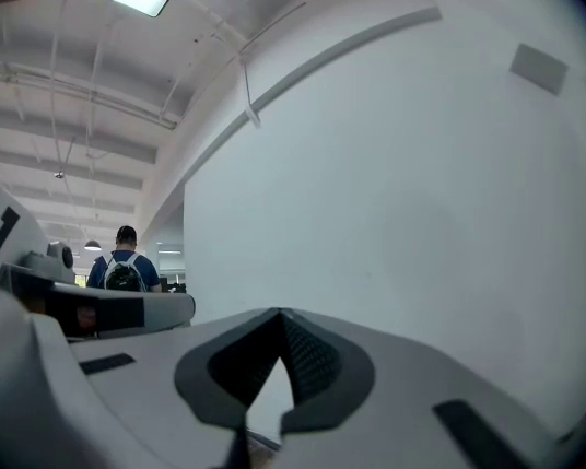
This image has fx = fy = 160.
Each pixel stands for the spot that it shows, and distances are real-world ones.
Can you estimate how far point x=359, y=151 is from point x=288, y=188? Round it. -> 31 centimetres
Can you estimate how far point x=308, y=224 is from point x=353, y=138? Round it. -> 36 centimetres
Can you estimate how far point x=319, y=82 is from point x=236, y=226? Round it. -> 84 centimetres
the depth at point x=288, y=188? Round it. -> 67 centimetres
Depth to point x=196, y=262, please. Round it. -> 106 centimetres
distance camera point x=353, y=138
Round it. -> 52 centimetres
